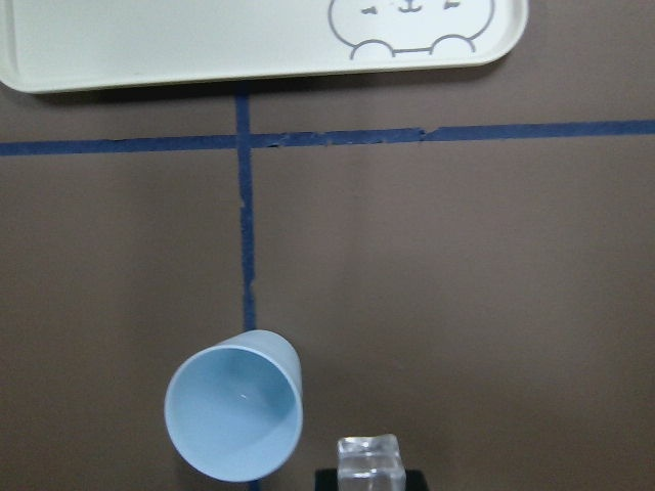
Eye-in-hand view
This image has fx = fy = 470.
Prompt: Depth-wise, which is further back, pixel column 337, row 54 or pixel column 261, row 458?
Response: pixel column 337, row 54

